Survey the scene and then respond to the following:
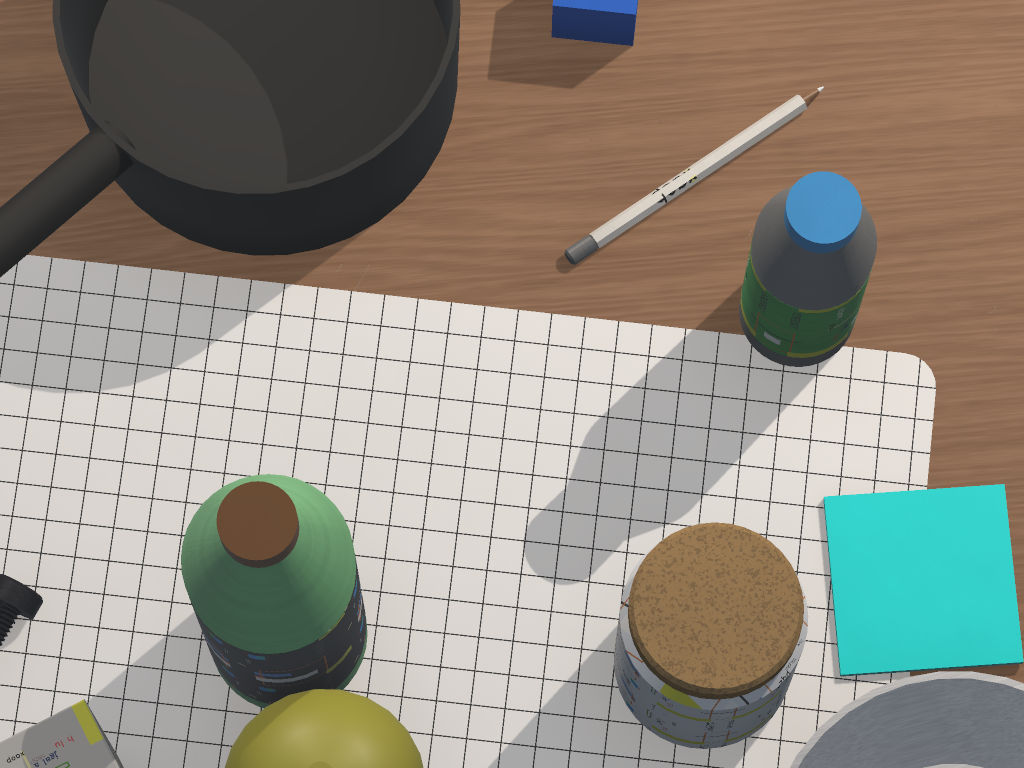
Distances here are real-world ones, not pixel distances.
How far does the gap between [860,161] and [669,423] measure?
0.479 feet

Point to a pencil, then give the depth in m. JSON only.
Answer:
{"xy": [689, 176], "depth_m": 1.679}

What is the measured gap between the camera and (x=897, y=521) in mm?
1640

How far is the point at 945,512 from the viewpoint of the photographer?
5.384 feet

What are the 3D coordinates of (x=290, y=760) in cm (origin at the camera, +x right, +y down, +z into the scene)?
(-8.8, 15.0, 154.1)

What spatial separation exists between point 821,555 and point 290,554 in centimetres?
28.9

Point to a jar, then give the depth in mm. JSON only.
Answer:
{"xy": [709, 635], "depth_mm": 1513}

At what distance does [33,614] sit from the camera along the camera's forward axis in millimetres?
1620

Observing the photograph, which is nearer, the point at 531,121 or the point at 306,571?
the point at 306,571

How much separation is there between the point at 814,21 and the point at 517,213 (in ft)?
0.520

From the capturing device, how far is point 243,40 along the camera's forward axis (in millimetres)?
1698

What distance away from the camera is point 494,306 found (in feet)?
5.482

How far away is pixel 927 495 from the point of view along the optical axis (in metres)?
1.643

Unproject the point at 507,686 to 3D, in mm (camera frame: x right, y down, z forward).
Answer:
(-2, 127, 1626)

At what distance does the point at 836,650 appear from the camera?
1.630 metres

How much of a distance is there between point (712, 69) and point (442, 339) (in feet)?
0.562

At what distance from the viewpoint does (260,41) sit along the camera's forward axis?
1.698 metres

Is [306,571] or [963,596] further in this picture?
[963,596]
